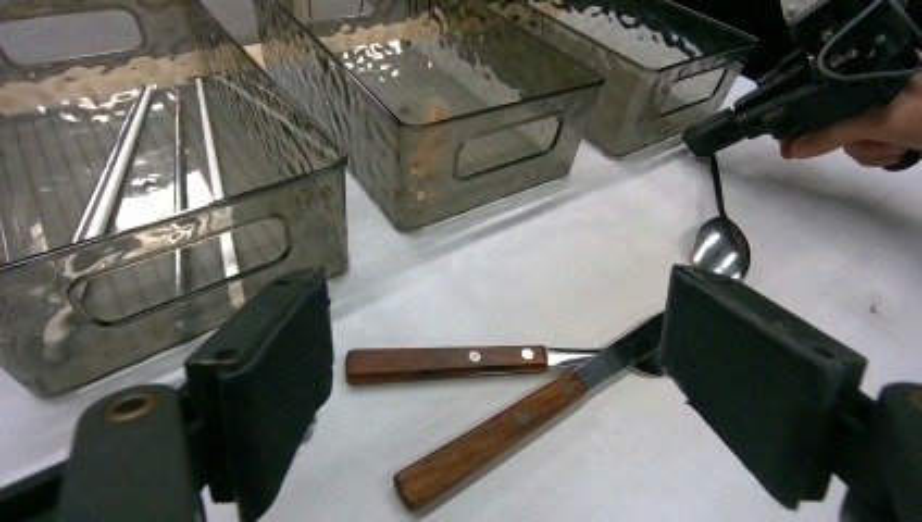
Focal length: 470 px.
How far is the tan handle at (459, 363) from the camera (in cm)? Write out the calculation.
Physical span ≈ 9.6 cm
Opposite edges: (346, 366), (546, 362)
Apparent span = √((546 − 346)² + (366 − 362)²) = 200 px
Distance = focal length × physical span / apparent span = 470 × 9.6 / 200 = 22.6 cm
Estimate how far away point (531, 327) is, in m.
0.258
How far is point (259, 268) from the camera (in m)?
0.224
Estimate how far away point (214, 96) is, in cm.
37.2
